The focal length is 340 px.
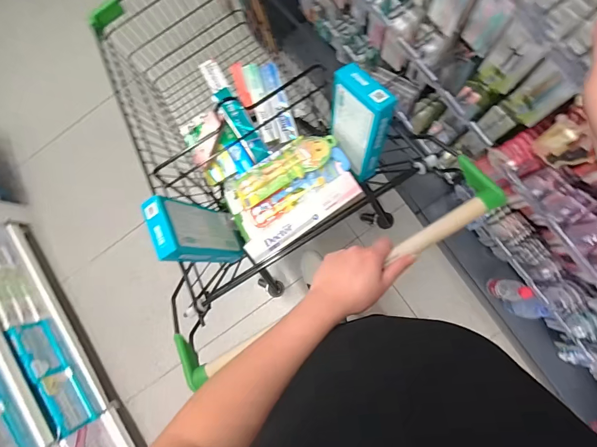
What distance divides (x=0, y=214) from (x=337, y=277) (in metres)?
1.58

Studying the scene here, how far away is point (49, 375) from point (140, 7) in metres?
1.20

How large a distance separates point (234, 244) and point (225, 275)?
6.5 centimetres

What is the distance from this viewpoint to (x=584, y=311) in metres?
0.89

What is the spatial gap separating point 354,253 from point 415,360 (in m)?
0.16

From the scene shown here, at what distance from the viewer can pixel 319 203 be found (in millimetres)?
620

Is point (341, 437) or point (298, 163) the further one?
point (298, 163)

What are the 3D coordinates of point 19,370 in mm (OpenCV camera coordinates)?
(-908, 479, 1120)

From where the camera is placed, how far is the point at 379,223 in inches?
48.06

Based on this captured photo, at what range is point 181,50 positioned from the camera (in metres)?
0.99

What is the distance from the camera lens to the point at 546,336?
1051mm

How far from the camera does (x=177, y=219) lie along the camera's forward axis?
612 millimetres

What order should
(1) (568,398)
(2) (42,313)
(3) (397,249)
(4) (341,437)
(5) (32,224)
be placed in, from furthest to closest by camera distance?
(5) (32,224)
(2) (42,313)
(1) (568,398)
(3) (397,249)
(4) (341,437)

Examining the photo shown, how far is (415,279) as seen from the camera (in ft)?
4.19

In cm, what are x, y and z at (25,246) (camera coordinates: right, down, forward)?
(-112.3, 9.7, 141.2)

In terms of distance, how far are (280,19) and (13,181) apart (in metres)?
1.39

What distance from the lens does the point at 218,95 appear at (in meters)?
0.95

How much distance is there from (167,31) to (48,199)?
3.464 ft

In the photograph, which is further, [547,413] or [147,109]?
[147,109]

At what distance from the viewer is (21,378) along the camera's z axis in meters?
1.11

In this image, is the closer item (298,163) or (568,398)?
(298,163)

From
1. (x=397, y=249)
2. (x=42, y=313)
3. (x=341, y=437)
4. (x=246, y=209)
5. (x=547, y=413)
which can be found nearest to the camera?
(x=547, y=413)

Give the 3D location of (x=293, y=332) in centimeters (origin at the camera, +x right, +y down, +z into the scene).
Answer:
(-0.6, 12.8, 40.3)
